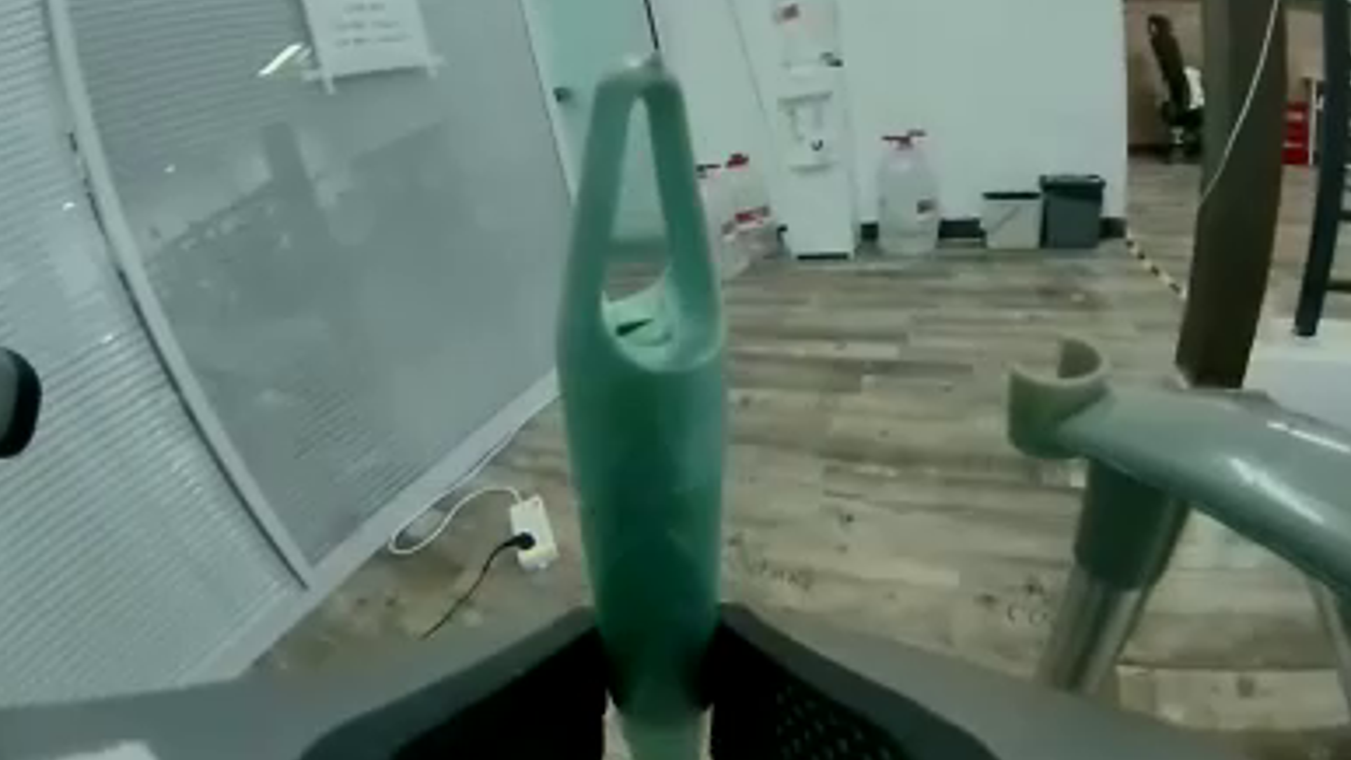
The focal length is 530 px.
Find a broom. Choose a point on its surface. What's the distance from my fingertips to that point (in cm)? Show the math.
Where the fingertips would meet: at (632, 600), depth ≈ 10.7 cm
Broom: at (642, 387), depth ≈ 8.0 cm
Forward = object depth - fingertip depth = 8.0 - 10.7 = -2.7 cm
Right of the fingertips ≈ 0.4 cm
Down from the fingertips ≈ -4.8 cm
Total distance = sqrt(forward^2 + right^2 + down^2) = sqrt((-2.7)^2 + 0.4^2 + (-4.8)^2) = 5.5 cm
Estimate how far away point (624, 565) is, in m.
0.090
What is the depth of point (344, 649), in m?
0.874
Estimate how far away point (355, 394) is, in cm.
113.5
